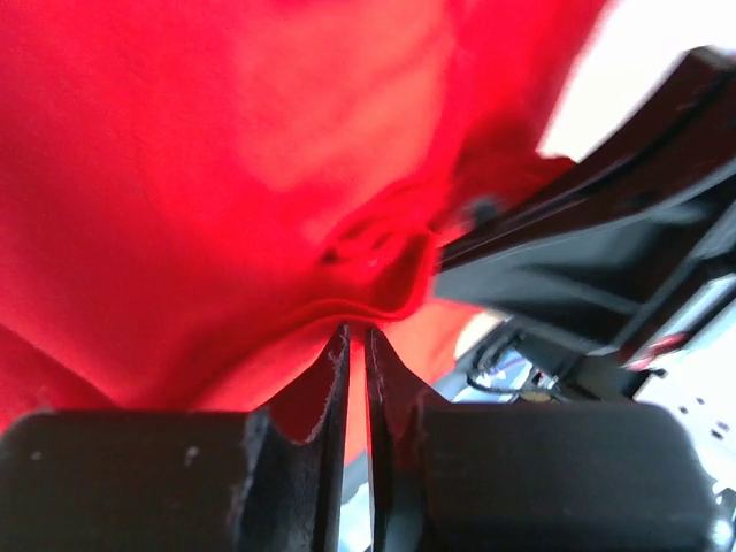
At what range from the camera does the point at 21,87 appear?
0.239ft

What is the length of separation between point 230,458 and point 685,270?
167mm

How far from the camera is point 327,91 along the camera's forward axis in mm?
115

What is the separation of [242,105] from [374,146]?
48 mm

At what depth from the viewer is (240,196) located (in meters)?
0.11

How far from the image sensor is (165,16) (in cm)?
8.0

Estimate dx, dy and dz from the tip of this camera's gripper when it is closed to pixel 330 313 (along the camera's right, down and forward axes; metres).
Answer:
(-0.010, -0.006, 0.004)

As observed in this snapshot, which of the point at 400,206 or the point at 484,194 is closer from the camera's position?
the point at 400,206

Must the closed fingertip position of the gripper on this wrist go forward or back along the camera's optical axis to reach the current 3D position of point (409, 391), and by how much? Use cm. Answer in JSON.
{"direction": "back", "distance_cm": 5.8}

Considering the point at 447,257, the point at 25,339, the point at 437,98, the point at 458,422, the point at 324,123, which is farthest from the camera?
the point at 447,257

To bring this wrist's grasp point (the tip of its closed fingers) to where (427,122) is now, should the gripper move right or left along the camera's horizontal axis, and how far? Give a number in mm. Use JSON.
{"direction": "right", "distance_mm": 23}

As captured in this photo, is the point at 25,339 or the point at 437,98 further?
the point at 437,98

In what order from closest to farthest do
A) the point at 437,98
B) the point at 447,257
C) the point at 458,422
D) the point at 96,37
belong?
the point at 458,422 < the point at 96,37 < the point at 437,98 < the point at 447,257

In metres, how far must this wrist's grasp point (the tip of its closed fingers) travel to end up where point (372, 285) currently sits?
0.02

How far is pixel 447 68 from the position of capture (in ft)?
0.47

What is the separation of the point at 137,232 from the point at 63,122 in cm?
2.8

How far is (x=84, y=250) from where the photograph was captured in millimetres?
95

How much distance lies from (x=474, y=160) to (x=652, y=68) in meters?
0.22

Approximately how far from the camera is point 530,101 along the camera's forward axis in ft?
0.61

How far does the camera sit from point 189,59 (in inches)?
3.45

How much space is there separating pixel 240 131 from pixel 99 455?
87 mm

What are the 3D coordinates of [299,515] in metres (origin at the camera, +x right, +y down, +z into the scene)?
(-0.008, 0.028, 0.054)

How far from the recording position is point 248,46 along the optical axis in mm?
94

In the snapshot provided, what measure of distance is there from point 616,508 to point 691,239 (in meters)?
0.15

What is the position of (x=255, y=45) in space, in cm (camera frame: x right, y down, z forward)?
(-2.4, -5.0, 9.5)

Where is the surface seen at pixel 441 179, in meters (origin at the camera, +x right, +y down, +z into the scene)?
(0.028, -0.038, 0.173)

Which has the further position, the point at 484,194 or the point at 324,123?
the point at 484,194
